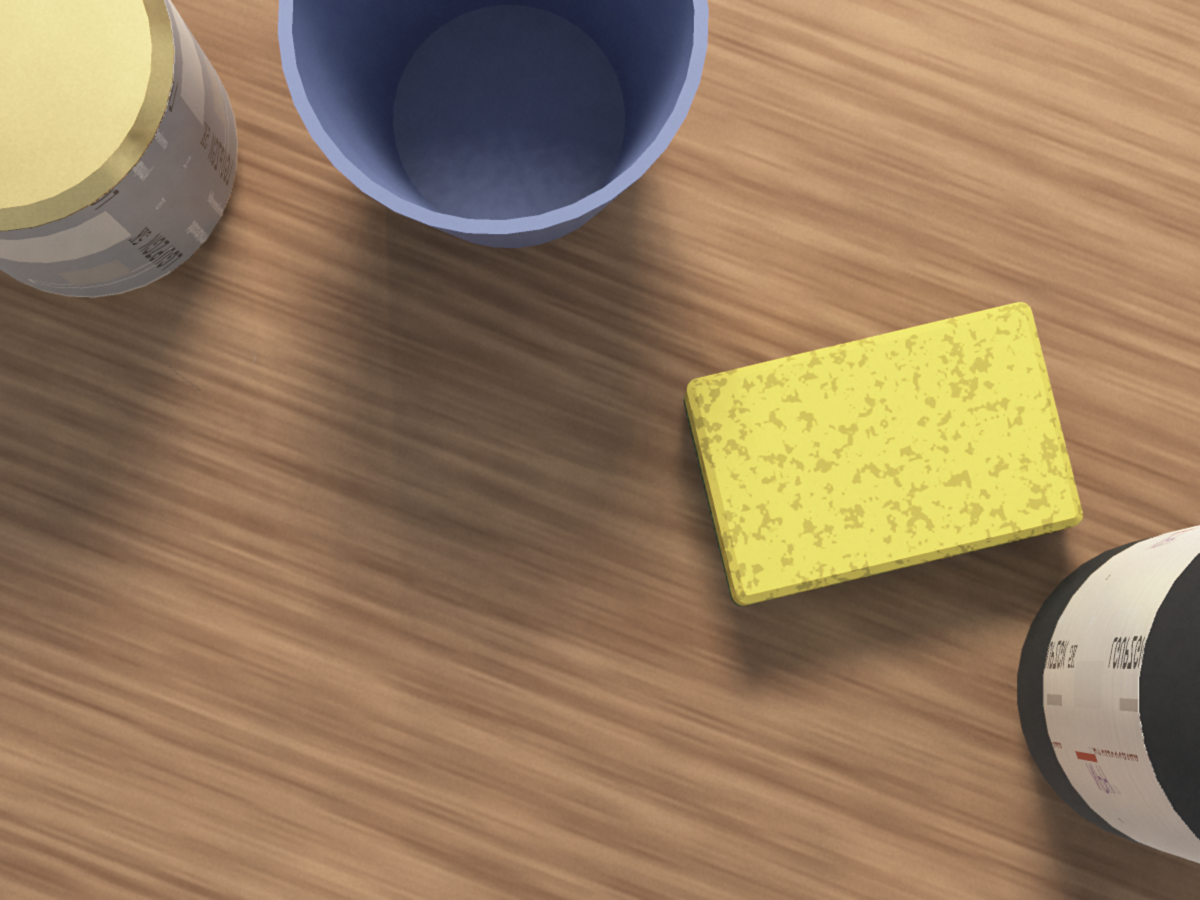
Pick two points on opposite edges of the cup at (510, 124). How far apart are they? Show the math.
Actual size ≈ 7.9 cm
Edge pixels: (305, 124), (680, 124)
Apparent size = 680 - 305 = 375 px
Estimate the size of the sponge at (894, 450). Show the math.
Actual size ≈ 8.6 cm
Edge pixels: (706, 495), (1056, 412)
Apparent size = √((1056 - 706)² + (495 - 412)²) = 360 px
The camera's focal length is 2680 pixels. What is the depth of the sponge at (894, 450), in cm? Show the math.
Distance = focal length · actual size / apparent size = 2680 · 8.6 / 360 = 64.0 cm
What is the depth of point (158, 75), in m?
0.564
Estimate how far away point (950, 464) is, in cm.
63.8
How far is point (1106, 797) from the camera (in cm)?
58.3
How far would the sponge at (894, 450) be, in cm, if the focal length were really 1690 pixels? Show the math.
Distance = focal length · actual size / apparent size = 1690 · 8.6 / 360 = 40.4 cm
